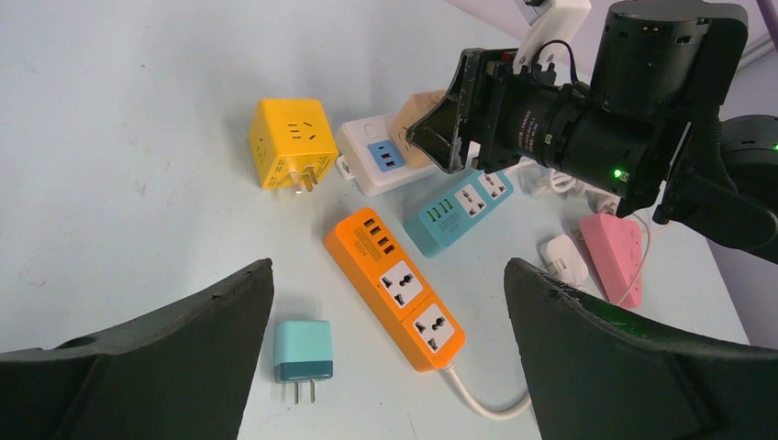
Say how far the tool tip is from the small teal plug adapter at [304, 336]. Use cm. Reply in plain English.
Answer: Measured from the fingertips, the small teal plug adapter at [304, 336] is 18.1 centimeters away.
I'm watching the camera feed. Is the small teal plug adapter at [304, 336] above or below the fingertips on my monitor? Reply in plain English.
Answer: The small teal plug adapter at [304, 336] appears below the fingertips in the photo.
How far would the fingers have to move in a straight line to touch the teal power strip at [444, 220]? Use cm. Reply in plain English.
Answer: Straight-line range from the fingertips to the teal power strip at [444, 220]: 27.4 centimeters.
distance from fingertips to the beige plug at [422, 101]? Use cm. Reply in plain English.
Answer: Measured from the fingertips, the beige plug at [422, 101] is 27.5 centimeters away.
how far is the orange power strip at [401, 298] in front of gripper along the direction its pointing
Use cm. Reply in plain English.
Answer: The gripper's remaining advance to be level with the orange power strip at [401, 298] is 9.4 centimeters.
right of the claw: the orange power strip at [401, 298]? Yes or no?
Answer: Yes
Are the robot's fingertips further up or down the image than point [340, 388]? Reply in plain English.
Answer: In the image, the robot's fingertips appear further up.
